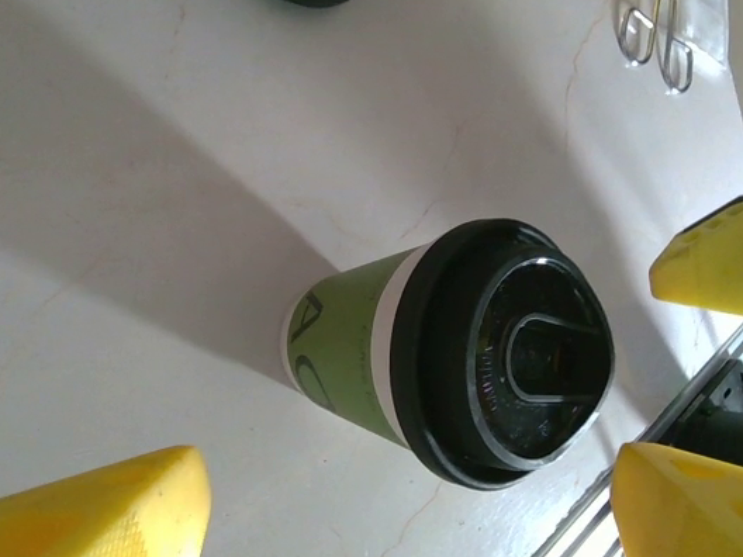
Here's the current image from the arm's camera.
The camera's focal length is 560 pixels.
> teleop check: sideways distance from claw to the coffee? Report lengths in cm.
With respect to the gripper tips, the lateral displacement of the coffee is 0.8 cm right.
> fingertips to the coffee, forward component along the gripper's pointing direction only? Report lengths in cm.
Along the gripper's pointing direction, the coffee lies ahead of the fingertips by 6.4 cm.
